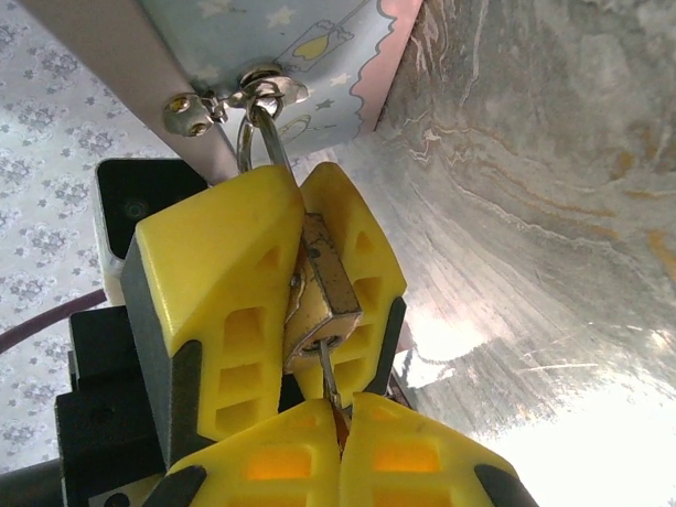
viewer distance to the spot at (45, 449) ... 0.746 metres
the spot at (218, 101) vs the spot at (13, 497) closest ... The spot at (218, 101)
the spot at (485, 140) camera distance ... 0.099 metres
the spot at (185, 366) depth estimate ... 0.084 metres
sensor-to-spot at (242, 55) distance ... 0.098 metres
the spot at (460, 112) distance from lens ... 0.107 metres
